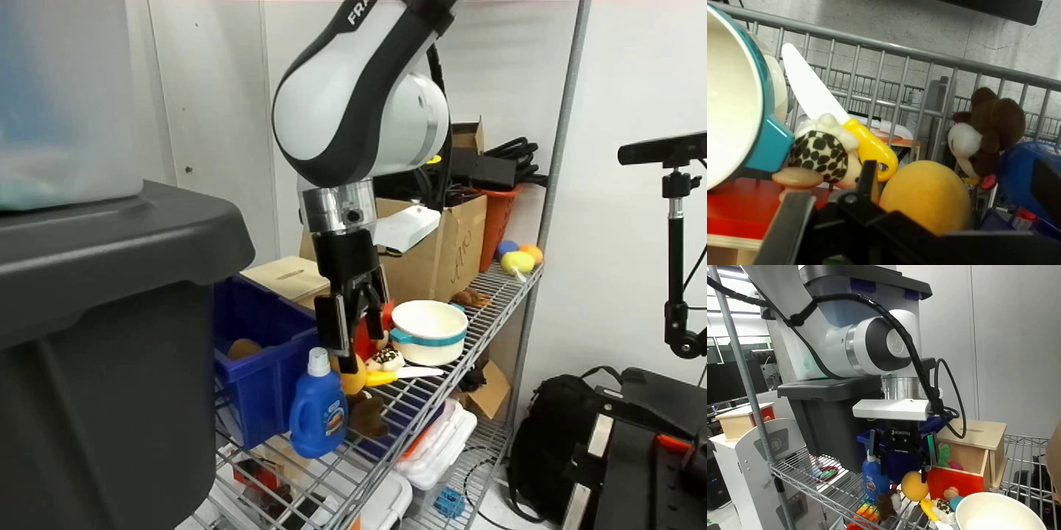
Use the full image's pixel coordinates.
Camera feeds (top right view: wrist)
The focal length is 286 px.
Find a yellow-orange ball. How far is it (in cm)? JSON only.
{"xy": [925, 194], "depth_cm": 19.5}
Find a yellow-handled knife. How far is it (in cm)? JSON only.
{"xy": [870, 144], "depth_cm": 22.3}
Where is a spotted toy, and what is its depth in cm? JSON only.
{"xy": [818, 155], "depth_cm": 20.7}
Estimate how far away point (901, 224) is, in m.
0.091
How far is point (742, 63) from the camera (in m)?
0.192
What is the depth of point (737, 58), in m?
0.190
